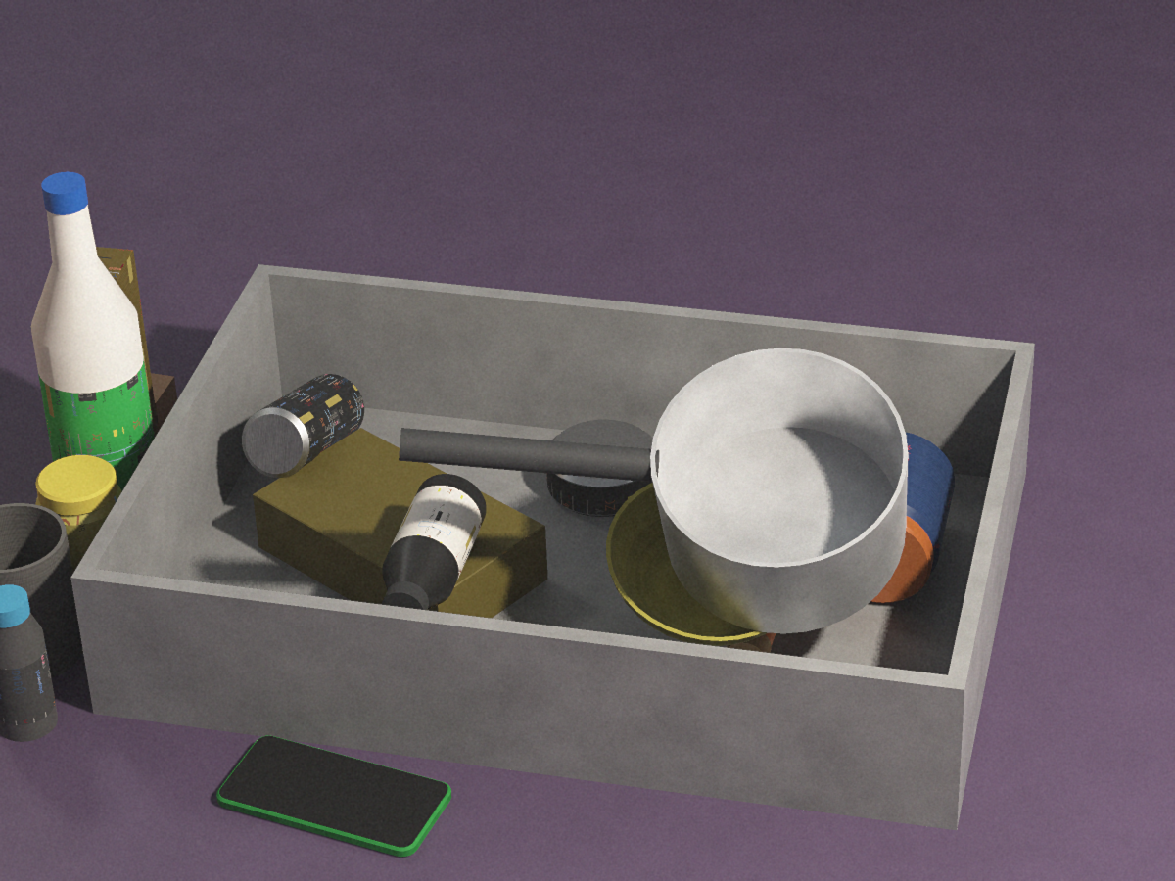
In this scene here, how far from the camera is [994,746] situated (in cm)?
202.1

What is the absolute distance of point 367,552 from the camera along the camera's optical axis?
2130 mm

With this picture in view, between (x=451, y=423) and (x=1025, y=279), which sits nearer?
(x=451, y=423)

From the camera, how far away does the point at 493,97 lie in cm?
277.5

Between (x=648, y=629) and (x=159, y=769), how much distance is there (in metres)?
0.36

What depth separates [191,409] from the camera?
2171 mm

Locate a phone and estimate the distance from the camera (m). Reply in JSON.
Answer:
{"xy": [335, 796], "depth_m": 1.988}

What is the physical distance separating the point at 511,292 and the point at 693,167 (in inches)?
16.89

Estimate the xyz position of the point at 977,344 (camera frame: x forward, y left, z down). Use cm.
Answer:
(220.3, -28.7, -7.1)

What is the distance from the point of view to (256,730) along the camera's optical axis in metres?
2.05

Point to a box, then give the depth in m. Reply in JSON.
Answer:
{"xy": [365, 516], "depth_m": 2.165}

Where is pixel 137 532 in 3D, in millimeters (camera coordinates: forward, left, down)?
(2089, 314, 64)

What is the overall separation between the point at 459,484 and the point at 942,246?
61.4cm

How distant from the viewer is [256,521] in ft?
7.24

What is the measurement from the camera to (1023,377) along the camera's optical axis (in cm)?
216.6

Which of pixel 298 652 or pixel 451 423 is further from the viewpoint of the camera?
pixel 451 423

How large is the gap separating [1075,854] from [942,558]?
12.40 inches

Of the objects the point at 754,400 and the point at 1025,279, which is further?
the point at 1025,279

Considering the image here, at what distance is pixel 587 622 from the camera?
2.14 meters
